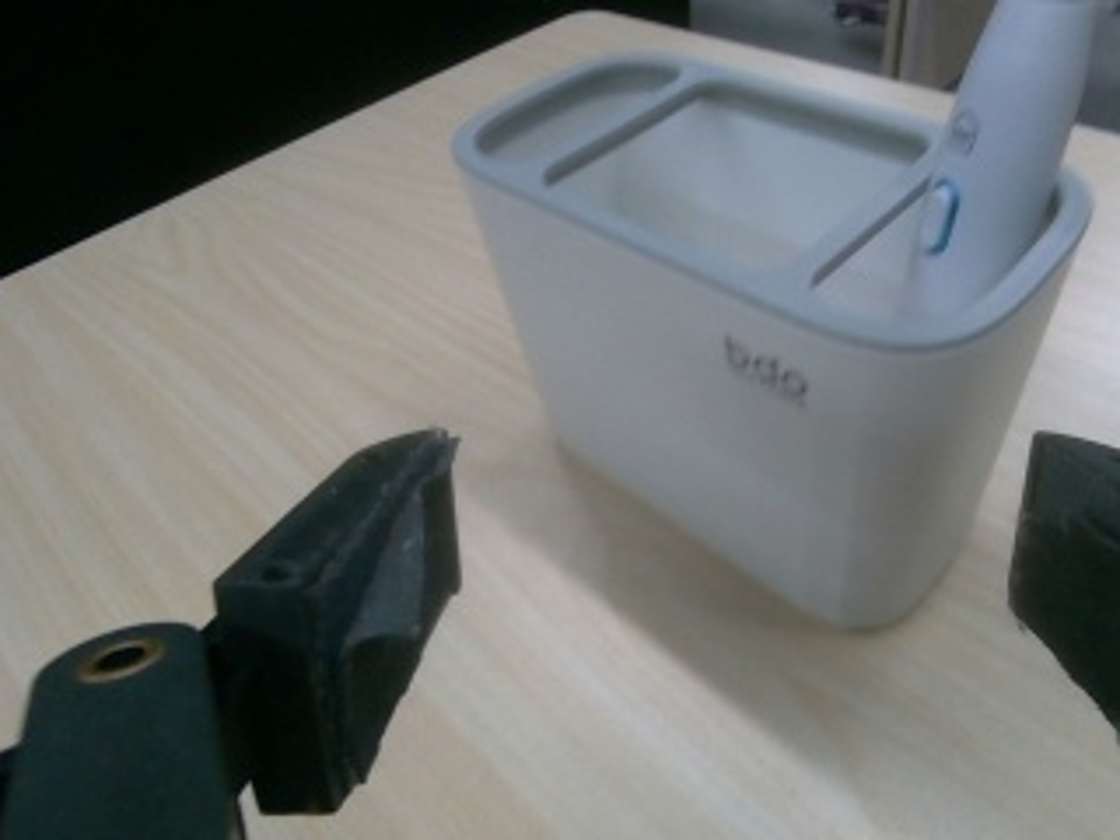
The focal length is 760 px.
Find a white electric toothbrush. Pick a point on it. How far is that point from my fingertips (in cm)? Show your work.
Where the fingertips would meet: at (723, 464), depth ≈ 11.2 cm
White electric toothbrush: at (1002, 145), depth ≈ 14.5 cm
Forward = object depth - fingertip depth = 14.5 - 11.2 = 3.3 cm
Right of the fingertips ≈ 5.6 cm
Down from the fingertips ≈ -5.9 cm
Total distance = √(forward² + right² + down²) = √(3.3² + 5.6² + (-5.9)²) = 8.8 cm
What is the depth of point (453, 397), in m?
0.297
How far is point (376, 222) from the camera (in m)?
0.390
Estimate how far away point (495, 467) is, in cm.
27.1
